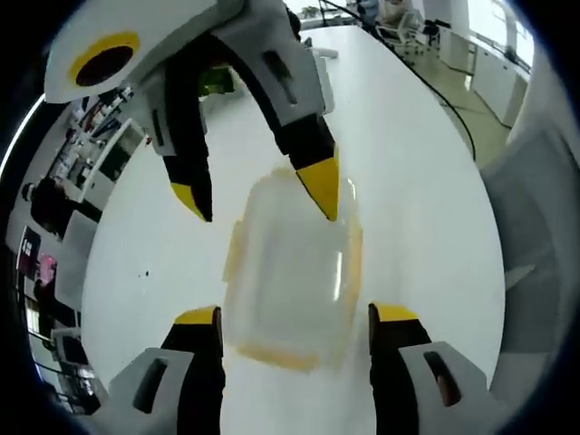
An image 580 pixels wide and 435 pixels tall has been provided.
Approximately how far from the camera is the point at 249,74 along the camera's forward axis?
0.06m

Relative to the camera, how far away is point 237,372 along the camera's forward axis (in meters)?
0.18

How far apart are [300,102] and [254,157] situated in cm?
27.8

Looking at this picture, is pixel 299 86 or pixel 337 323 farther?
pixel 337 323

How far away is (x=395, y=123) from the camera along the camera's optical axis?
0.932 feet

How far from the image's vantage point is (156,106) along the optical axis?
0.254 feet

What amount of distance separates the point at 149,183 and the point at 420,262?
2.099 ft

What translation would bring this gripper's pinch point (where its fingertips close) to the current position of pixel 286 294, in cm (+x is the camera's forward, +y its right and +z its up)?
(8.7, -0.7, -3.7)

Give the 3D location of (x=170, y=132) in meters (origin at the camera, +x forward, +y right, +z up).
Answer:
(0.093, -0.077, 0.053)

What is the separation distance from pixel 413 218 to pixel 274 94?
0.22 m

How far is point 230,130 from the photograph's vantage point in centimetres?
40.5

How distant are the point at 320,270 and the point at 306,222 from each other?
0.06 metres

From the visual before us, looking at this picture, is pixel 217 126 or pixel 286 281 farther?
pixel 217 126

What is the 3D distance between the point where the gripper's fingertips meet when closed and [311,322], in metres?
0.09

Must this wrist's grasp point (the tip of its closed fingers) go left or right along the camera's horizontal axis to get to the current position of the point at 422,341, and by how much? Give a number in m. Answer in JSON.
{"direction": "right", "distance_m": 0.057}

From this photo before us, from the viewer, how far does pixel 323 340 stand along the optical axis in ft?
0.58

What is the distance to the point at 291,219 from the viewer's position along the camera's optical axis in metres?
0.25

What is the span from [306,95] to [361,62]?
0.62 metres

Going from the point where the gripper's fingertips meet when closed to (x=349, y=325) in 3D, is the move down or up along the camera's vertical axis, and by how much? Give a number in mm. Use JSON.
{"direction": "down", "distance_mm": 64}

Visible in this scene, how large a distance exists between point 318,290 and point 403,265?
0.10m

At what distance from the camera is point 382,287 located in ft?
0.61

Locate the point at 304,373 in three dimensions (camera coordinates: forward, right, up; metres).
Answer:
(0.162, 0.011, -0.172)

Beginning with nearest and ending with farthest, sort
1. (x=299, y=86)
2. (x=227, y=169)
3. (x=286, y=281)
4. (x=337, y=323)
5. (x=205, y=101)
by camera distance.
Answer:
(x=299, y=86) < (x=337, y=323) < (x=286, y=281) < (x=227, y=169) < (x=205, y=101)

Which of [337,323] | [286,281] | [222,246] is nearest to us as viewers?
[337,323]

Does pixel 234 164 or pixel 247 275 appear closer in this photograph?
pixel 247 275

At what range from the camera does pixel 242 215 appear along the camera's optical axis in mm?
279

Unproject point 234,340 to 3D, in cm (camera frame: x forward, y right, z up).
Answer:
(19.8, -7.6, -15.3)
